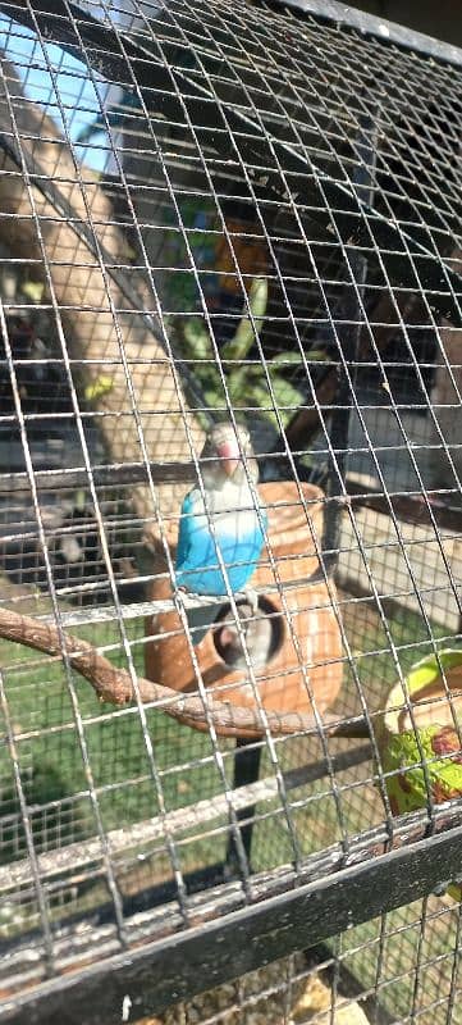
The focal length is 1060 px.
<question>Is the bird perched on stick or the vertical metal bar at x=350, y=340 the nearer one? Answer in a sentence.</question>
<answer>Depth-wise, of the bird perched on stick and the vertical metal bar at x=350, y=340, the nearer is the bird perched on stick.</answer>
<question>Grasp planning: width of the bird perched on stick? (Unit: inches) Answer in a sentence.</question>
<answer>The real width of the bird perched on stick is roughly 2.3 inches.</answer>
